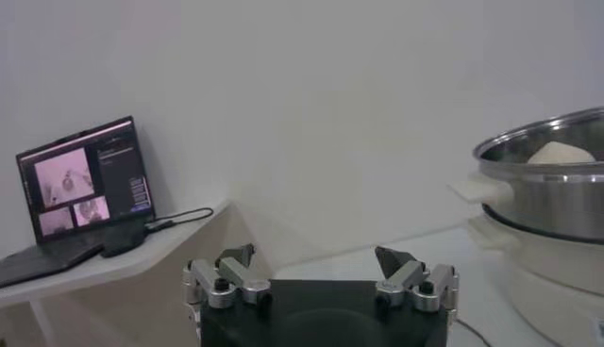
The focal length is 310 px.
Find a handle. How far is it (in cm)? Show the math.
Location: (481, 190)
Edge pixels: (448, 186), (511, 189)
Apparent span = sqrt((511 - 448)^2 + (189 - 186)^2) = 63 px
Physical span: about 7.3 cm
Distance from the camera = focal length * physical span / apparent span = 310 * 7.3 / 63 = 35.9 cm
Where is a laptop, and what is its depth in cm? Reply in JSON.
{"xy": [82, 173], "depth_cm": 77.4}
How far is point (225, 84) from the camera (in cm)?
72.3
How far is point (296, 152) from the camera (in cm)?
72.5
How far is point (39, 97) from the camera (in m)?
0.798
